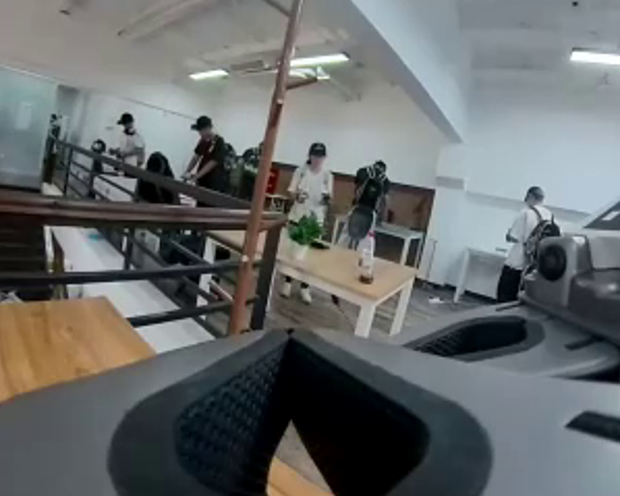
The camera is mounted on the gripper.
Is the spot at pixel <484, 248> or is the spot at pixel <152, 216> the farther one from the camera?
A) the spot at pixel <484, 248> B) the spot at pixel <152, 216>
A) the spot at pixel <484, 248>
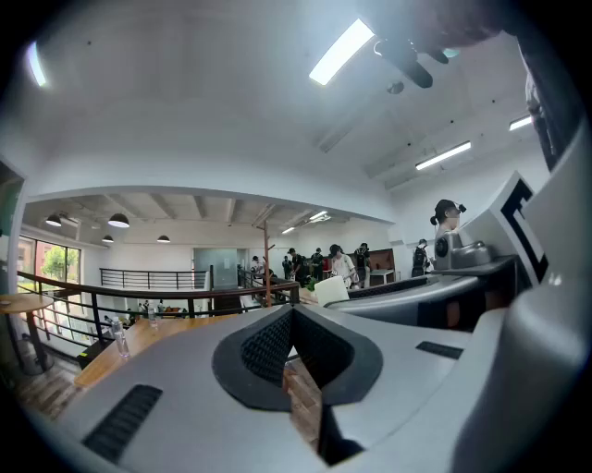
Is the spot at pixel <373, 248> or is the spot at pixel <224, 251> the farther one from the camera?
A) the spot at pixel <224, 251> B) the spot at pixel <373, 248>
A) the spot at pixel <224, 251>
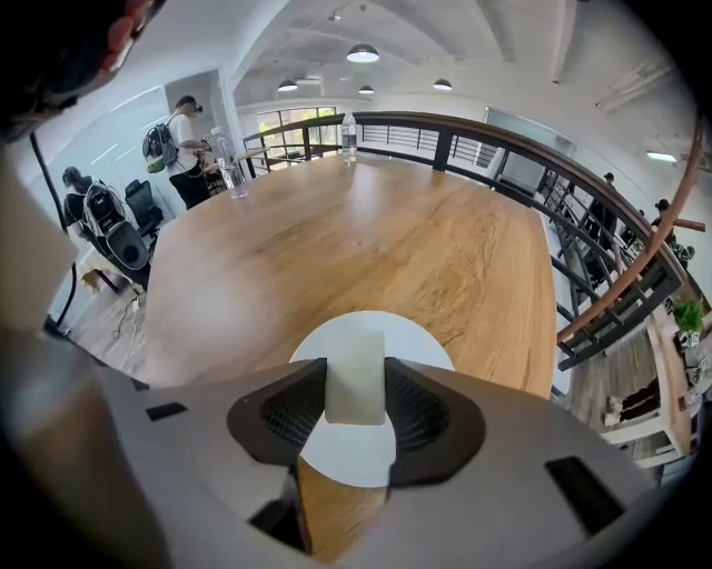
Is the spot at pixel <372, 266> or is the spot at pixel <332, 146> the farther one from the camera?
A) the spot at pixel <332, 146> B) the spot at pixel <372, 266>
A) the spot at pixel <332, 146>
